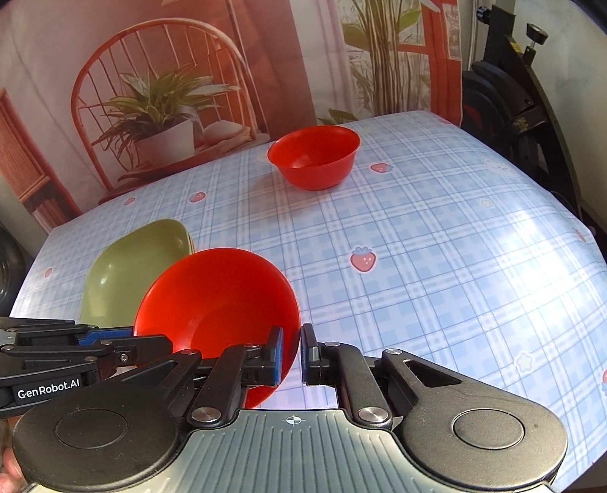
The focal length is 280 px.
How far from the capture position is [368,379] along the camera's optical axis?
71mm

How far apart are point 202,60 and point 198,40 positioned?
46 mm

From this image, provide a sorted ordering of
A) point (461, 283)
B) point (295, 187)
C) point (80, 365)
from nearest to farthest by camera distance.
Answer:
point (80, 365)
point (461, 283)
point (295, 187)

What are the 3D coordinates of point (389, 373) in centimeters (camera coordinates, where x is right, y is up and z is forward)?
(3.0, -3.3, 7.8)

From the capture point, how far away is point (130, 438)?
0.044m

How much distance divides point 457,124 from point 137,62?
0.791 metres

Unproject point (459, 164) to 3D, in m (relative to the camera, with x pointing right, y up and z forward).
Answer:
(0.244, 0.142, 0.339)

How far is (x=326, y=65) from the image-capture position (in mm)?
492

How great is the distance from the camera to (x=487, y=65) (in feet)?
1.562

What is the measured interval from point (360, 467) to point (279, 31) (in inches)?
24.63

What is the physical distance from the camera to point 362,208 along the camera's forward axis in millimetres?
323

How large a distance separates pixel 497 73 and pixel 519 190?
47.7cm

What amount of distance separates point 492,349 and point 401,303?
0.313ft

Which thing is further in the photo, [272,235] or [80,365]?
[272,235]

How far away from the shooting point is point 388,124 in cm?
45.3

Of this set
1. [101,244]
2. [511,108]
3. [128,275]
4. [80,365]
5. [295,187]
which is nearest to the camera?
[80,365]

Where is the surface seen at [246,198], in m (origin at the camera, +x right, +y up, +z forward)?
(-0.062, 0.091, 0.388)

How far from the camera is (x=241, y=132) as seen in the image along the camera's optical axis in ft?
1.931

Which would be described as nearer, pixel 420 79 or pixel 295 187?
pixel 295 187

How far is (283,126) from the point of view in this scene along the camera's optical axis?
0.602 meters

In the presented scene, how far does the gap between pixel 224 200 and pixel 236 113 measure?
28.5 centimetres

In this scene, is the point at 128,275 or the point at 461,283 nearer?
the point at 461,283

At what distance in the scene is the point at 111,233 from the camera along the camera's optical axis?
42.8cm
